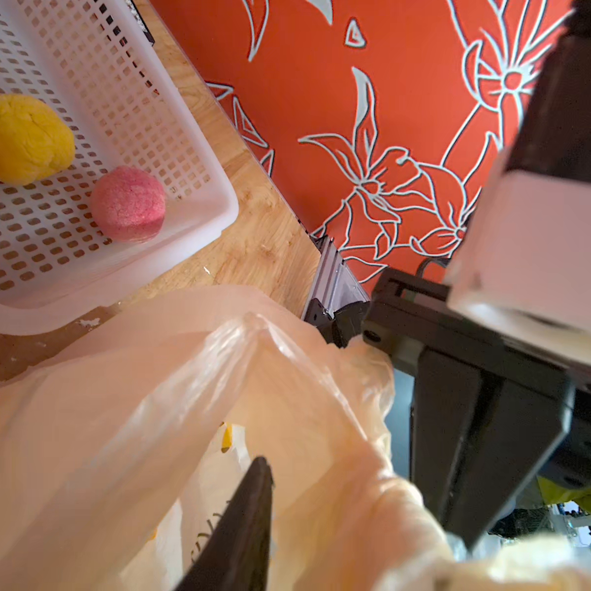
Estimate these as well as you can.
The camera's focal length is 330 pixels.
Moving the yellow fruit @ (17, 138) away from the photo's centre by pulling: which side is the puller on, left or right? -> Left
Which direction, left or right, do you sweep the yellow fruit @ (17, 138) to get it farther from the gripper, as the camera sees it? -> Left
